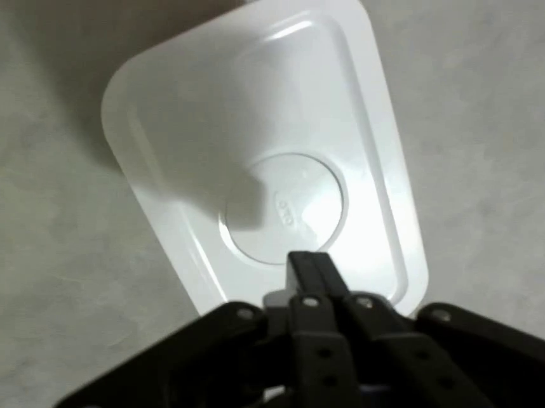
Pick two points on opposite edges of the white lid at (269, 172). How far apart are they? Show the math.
Physical span ≈ 10.9 cm
Edges: (140, 203), (400, 141)
Span in the image = sqrt((400 - 140)^2 + (203 - 141)^2) = 267 px
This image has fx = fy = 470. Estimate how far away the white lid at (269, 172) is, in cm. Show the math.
Depth = focal length * physical span / span in the image = 470 * 10.9 / 267 = 19.2 cm
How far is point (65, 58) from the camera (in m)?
0.31
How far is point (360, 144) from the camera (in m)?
0.19
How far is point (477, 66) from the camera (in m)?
0.35
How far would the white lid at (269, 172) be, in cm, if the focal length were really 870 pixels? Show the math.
Depth = focal length * physical span / span in the image = 870 * 10.9 / 267 = 35.5 cm
